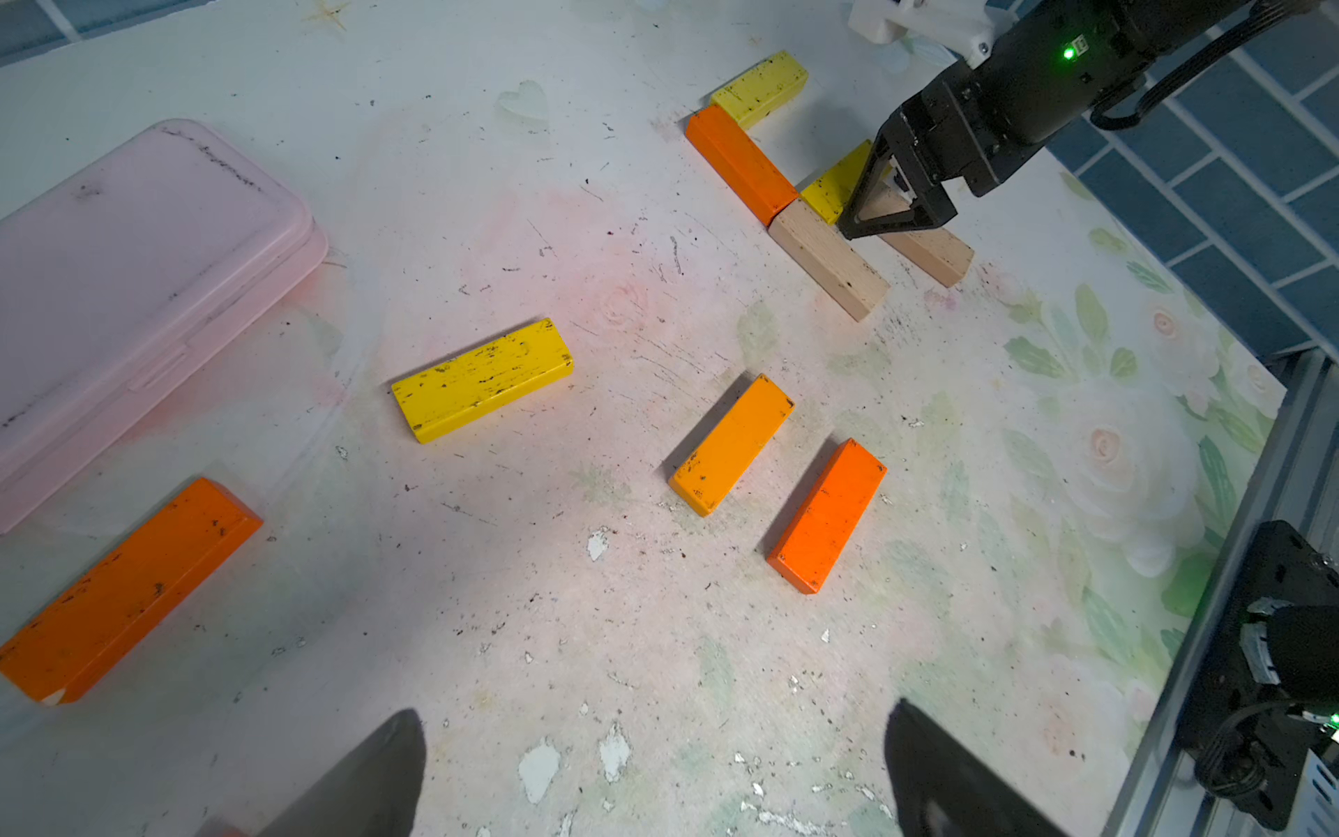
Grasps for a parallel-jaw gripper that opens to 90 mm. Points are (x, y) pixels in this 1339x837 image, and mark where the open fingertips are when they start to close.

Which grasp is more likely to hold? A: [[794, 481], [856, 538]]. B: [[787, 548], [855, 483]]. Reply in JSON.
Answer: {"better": "A", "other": "too_narrow"}

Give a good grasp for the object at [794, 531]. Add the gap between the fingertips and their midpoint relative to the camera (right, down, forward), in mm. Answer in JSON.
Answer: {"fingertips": [[789, 483], [856, 545]], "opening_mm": 52, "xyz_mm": [99, 38, 277]}

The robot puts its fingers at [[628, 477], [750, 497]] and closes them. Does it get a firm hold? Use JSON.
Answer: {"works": false, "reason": "slips"}

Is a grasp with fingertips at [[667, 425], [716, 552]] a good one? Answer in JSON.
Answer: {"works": true}

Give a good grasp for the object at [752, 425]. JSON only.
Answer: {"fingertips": [[699, 414], [761, 476]]}

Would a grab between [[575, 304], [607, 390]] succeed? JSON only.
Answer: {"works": false, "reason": "misses"}

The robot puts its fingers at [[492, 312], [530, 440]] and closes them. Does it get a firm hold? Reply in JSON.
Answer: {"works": true}

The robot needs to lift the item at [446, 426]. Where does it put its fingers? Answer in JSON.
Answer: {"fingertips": [[469, 341], [512, 427]]}

